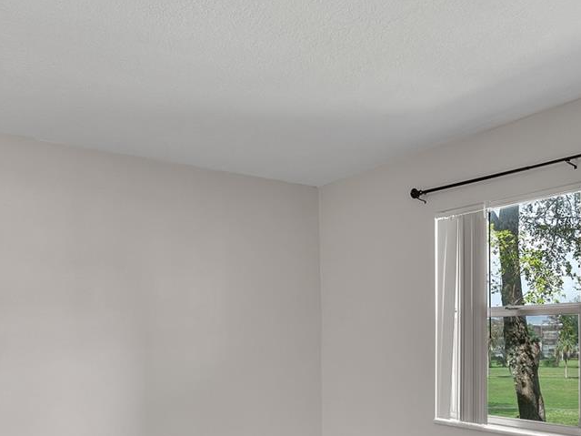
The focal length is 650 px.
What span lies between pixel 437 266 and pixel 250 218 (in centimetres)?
146

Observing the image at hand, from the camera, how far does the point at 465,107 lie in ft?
11.4

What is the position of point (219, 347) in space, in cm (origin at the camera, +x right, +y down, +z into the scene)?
(-49, 92, 452)

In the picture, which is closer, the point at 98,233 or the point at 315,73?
the point at 315,73

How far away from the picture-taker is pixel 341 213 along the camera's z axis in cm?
493

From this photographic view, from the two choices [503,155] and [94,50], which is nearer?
[94,50]

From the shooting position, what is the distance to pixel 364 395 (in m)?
4.47

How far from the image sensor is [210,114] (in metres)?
3.61

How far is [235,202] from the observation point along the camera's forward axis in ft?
15.7

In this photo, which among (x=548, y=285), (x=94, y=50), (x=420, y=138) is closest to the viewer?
(x=94, y=50)

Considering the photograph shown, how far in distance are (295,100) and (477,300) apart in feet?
5.16

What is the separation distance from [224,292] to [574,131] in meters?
2.49

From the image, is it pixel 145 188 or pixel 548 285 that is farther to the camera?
pixel 145 188

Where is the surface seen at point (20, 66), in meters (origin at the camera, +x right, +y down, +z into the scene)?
(-1.15, -0.62, 3.03)

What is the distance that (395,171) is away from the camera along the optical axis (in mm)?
4479

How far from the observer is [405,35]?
2707 mm

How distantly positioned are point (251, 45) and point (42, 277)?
6.63 feet

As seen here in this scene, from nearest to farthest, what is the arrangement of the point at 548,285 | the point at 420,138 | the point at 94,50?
the point at 94,50
the point at 548,285
the point at 420,138

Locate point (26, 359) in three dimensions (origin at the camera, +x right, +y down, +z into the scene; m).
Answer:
(-1.52, 0.84, 3.80)

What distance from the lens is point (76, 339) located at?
3979 mm

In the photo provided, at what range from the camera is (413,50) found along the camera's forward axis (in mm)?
2844

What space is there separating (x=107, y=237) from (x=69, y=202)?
0.98ft

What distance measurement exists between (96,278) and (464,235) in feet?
7.47
